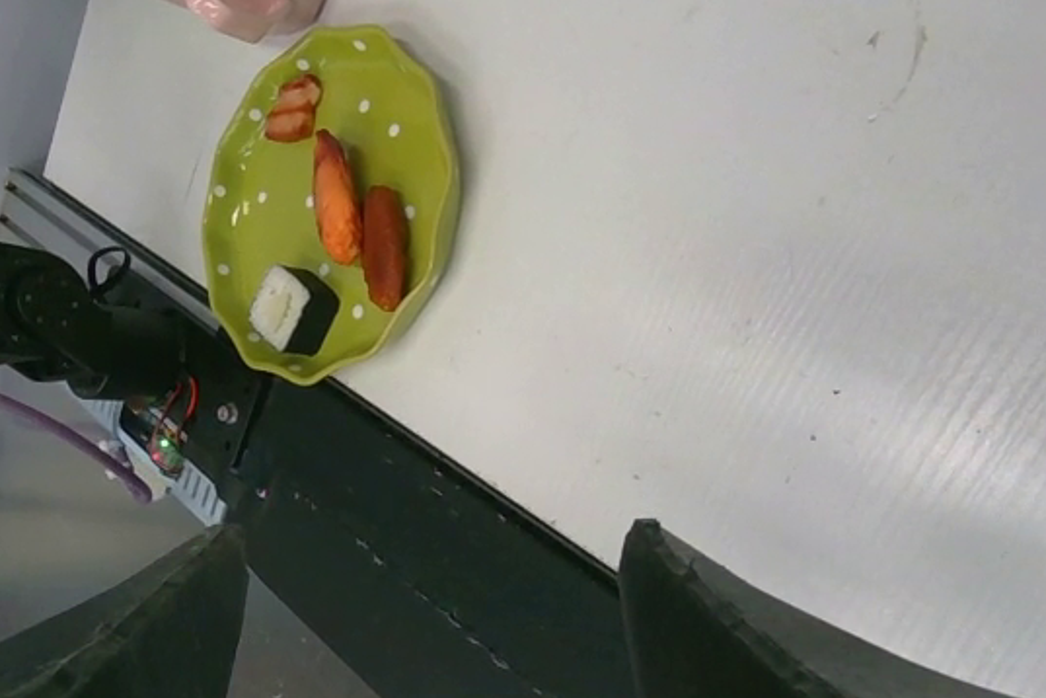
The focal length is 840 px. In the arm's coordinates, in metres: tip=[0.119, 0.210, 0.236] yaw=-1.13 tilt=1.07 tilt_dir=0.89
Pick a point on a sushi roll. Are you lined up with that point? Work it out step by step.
Sushi roll: at (293, 307)
Going straight down, the gripper lands at: (802, 494)
Error right in the picture ≈ -0.252 m
Error up in the picture ≈ 0.098 m
Picture right, in the arm's axes = (cos(yaw), sin(yaw)) = (cos(-1.13), sin(-1.13)) = (0.427, -0.904)
Picture up, in the arm's axes = (-sin(yaw), cos(yaw)) = (0.904, 0.427)
Move = error right × picture right + error up × picture up = -0.252 × (0.427, -0.904) + 0.098 × (0.904, 0.427) = (-0.019, 0.270) m
New position = tip + move = (0.119, 0.210) + (-0.019, 0.270) = (0.100, 0.480) m
Length of the move = √((-0.019)² + 0.270²) = 0.271 m
Lined up (within 0.02 m)? 0.271 ≥ 0.02, so no
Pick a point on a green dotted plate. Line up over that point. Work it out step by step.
Green dotted plate: at (380, 112)
Going straight down, the gripper lands at: (802, 494)
Error right in the picture ≈ -0.210 m
Error up in the picture ≈ 0.203 m
Picture right, in the arm's axes = (cos(yaw), sin(yaw)) = (cos(-1.13), sin(-1.13)) = (0.427, -0.904)
Picture up, in the arm's axes = (-sin(yaw), cos(yaw)) = (0.904, 0.427)
Move = error right × picture right + error up × picture up = -0.210 × (0.427, -0.904) + 0.203 × (0.904, 0.427) = (0.094, 0.277) m
New position = tip + move = (0.119, 0.210) + (0.094, 0.277) = (0.213, 0.487) m
Length of the move = √(0.094² + 0.277²) = 0.293 m
Lined up to begin with (within 0.02 m)? 0.293 ≥ 0.02, so no
